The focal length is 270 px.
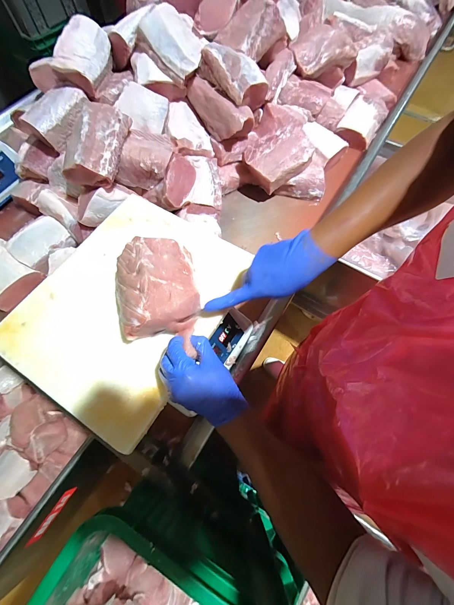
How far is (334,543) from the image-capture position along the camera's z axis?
0.29m

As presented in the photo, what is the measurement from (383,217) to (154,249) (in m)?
0.33

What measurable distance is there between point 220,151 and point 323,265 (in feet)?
1.72

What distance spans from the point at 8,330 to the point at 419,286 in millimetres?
561

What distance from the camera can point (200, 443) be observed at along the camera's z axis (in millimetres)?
511

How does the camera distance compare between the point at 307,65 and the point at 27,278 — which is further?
the point at 307,65

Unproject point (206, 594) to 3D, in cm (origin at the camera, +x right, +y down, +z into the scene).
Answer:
(-2.4, 34.0, 31.0)

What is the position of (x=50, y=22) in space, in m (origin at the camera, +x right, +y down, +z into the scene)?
(-0.840, -1.333, 1.267)

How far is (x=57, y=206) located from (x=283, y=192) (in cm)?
59.8

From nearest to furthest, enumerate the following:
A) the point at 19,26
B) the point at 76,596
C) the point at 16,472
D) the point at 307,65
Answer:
the point at 76,596 < the point at 307,65 < the point at 16,472 < the point at 19,26

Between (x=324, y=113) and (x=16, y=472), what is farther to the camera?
(x=16, y=472)

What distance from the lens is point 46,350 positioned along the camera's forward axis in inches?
16.81

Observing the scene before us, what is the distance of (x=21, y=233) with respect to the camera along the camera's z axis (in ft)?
2.17

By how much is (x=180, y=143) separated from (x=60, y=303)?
1.621 feet

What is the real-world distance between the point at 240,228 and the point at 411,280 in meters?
0.55

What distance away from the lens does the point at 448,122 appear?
0.29 meters

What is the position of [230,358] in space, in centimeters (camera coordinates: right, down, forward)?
(0.7, 11.5, 54.7)

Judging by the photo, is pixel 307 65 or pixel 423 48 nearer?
pixel 307 65

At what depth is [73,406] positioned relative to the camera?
1.263 ft

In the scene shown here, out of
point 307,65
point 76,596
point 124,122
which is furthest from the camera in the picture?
point 307,65

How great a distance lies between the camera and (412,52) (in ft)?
3.35

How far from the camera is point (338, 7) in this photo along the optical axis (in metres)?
1.09

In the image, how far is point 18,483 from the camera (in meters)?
0.94
